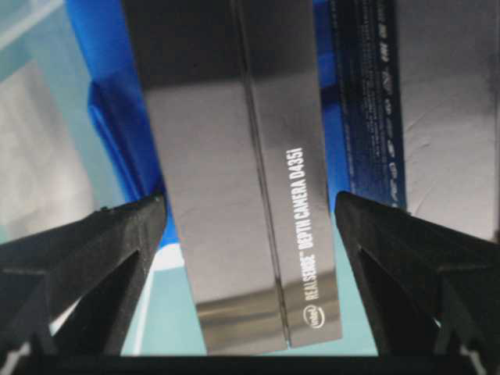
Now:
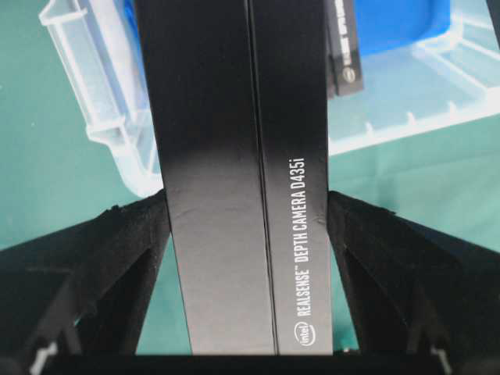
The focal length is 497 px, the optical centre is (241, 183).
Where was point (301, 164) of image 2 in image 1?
moved
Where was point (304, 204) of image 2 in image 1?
moved
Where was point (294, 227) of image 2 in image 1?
moved
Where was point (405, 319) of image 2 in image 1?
on the gripper
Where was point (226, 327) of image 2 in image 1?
out of view
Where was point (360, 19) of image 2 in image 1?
out of view
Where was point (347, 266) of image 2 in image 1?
on the gripper
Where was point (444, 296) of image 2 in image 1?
on the gripper
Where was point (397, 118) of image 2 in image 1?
out of view
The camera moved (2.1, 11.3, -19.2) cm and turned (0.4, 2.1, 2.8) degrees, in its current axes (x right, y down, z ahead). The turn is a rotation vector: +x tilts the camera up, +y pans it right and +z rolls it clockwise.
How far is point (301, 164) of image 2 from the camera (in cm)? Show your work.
In image 1: it moved, so can't triangulate
Depth by eye ≈ 15.1 cm
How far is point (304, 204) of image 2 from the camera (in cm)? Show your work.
In image 1: it moved, so can't triangulate
Depth by eye ≈ 15.6 cm
